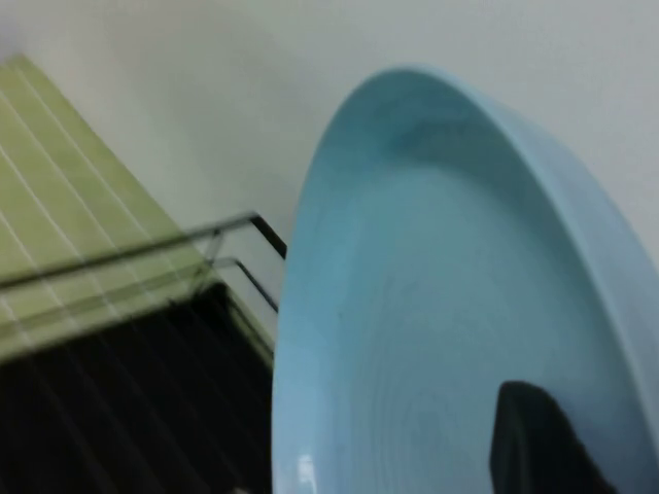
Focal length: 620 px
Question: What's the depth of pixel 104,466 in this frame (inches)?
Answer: 17.9 in

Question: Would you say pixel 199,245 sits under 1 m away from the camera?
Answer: yes

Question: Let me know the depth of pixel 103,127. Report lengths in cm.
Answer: 62.6 cm

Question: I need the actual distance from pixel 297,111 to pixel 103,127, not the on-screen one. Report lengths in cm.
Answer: 26.2 cm

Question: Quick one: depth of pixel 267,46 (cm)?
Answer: 45.7 cm

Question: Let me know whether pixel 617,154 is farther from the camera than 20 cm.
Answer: yes

